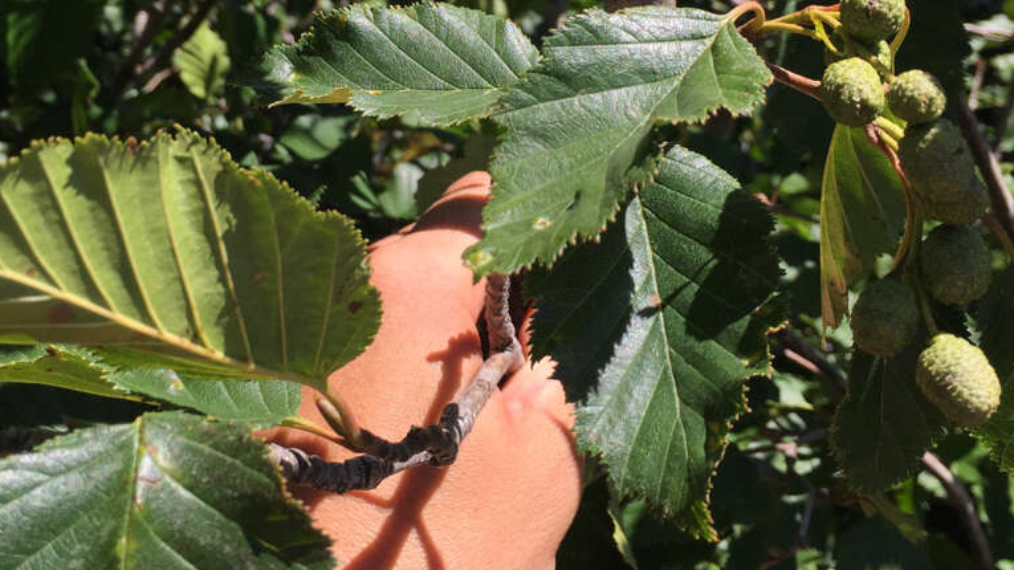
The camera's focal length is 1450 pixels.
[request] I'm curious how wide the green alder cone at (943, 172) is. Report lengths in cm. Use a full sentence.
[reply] The green alder cone at (943, 172) has a width of 1.2 centimetres.
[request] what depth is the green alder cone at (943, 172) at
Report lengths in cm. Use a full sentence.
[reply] The camera is separated from the green alder cone at (943, 172) by 25.6 centimetres.
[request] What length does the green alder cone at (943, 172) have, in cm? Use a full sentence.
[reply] The longest visible dimension of the green alder cone at (943, 172) is 1.9 centimetres.
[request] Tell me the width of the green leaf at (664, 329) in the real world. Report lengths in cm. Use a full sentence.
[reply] The green leaf at (664, 329) has a width of 4.3 centimetres.
